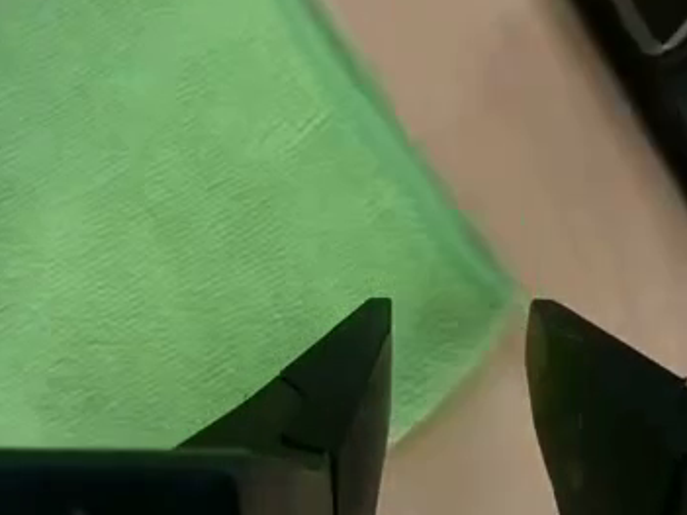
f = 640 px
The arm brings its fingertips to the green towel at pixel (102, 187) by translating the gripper 8 cm left, 2 cm up and 4 cm forward.
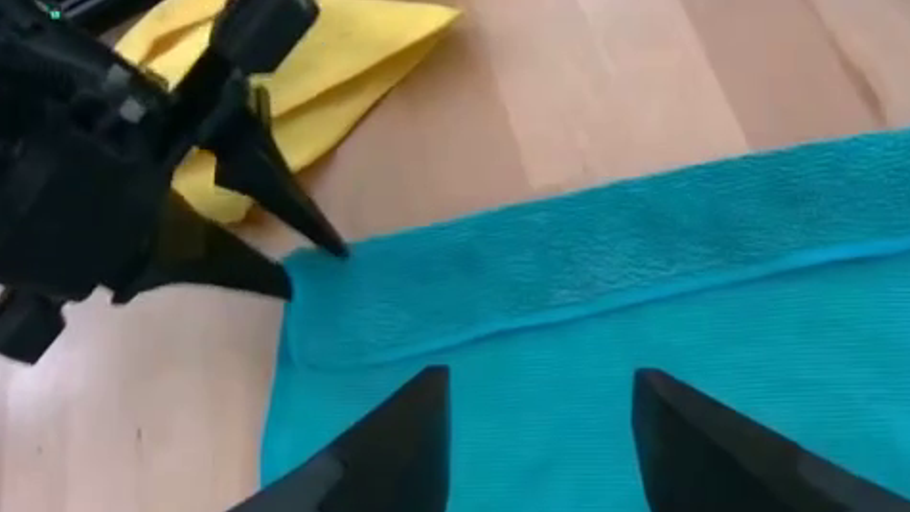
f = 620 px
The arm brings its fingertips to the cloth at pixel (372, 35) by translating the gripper 7 cm left, 7 cm up and 25 cm forward.
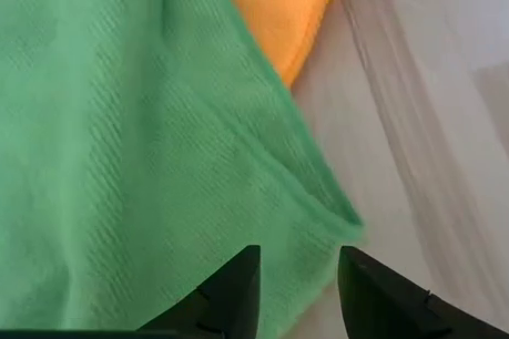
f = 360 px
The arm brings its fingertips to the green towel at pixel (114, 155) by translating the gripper 6 cm left, 3 cm up and 2 cm forward.
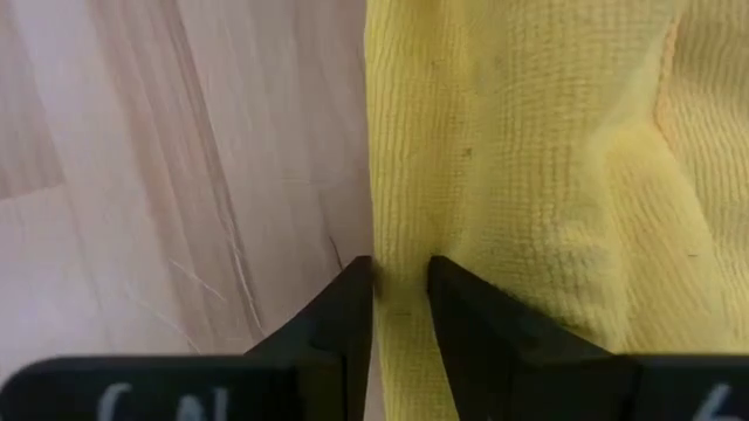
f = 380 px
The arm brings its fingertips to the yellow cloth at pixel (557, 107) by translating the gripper 3 cm right, 5 cm up and 1 cm back.
